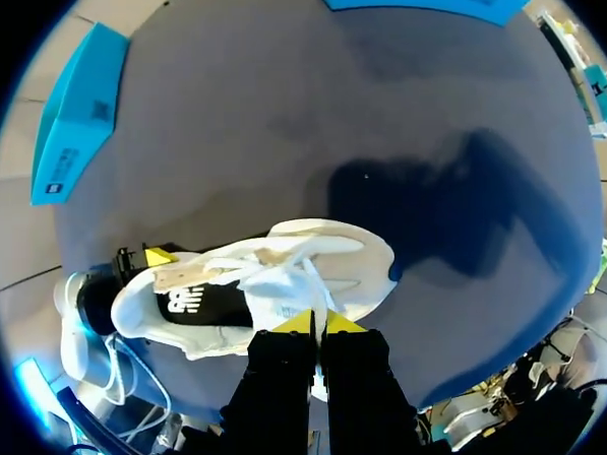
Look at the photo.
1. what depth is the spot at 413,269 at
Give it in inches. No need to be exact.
8 inches.
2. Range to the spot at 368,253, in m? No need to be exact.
0.15 metres.
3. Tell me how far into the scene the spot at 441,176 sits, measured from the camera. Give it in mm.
189 millimetres.
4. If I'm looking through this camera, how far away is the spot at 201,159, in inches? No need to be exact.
9 inches.
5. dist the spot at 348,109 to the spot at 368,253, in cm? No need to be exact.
15 centimetres.
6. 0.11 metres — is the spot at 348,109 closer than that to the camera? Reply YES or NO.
NO.
